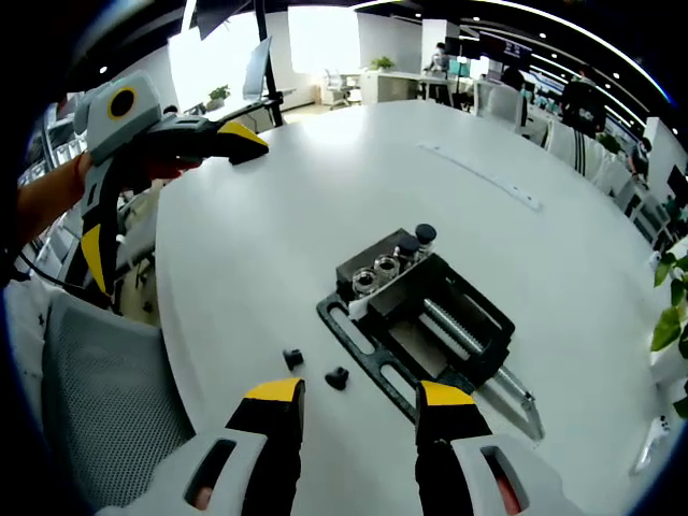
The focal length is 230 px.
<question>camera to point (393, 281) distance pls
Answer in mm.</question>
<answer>Roughly 179 mm from the viewpoint.</answer>
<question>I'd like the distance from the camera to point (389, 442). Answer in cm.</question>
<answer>Approximately 14.2 cm.</answer>
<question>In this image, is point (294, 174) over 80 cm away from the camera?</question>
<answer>nope</answer>
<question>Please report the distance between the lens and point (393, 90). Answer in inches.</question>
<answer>It's roughly 113.8 in from the lens.</answer>
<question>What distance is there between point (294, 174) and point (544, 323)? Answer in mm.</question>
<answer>Roughly 446 mm in a straight line.</answer>
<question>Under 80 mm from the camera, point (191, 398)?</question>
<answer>nope</answer>
